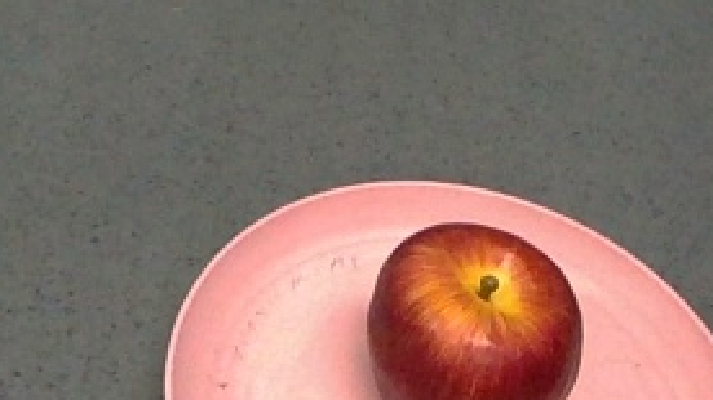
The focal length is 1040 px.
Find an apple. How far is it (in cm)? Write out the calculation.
Position in the image: (476, 318)
Endpoints: (370, 339), (582, 339)
Size in pixels = 582 - 370 = 212 px
True size ≈ 7.6 cm
Distance = focal length * true size / size in pixels = 1040 * 7.6 / 212 = 37.3 cm
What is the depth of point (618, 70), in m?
0.64
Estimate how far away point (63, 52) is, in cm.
61.6
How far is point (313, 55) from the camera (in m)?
0.63
